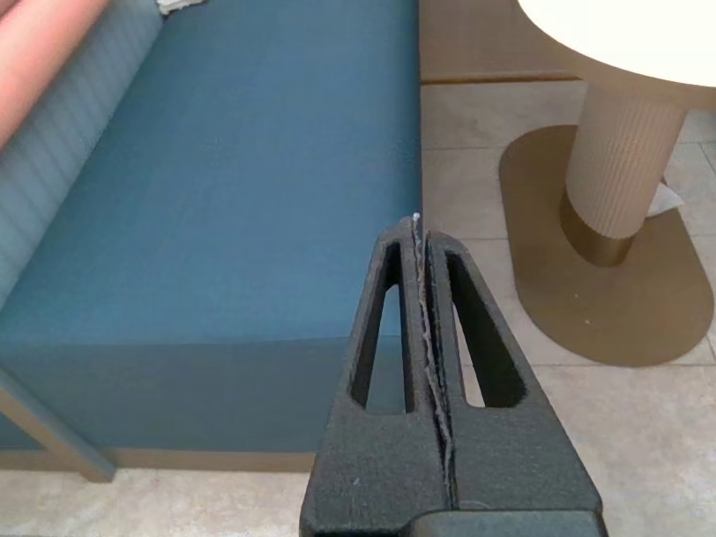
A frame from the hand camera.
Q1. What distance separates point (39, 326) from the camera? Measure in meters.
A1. about 0.681 meters

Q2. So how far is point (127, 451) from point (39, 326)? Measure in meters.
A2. about 0.335 meters

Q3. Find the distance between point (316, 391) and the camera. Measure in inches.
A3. about 29.2 inches

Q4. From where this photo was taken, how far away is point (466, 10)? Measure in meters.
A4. about 1.529 meters

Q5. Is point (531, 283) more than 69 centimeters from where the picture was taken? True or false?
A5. true

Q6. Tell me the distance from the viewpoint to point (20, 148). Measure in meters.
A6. about 0.747 meters

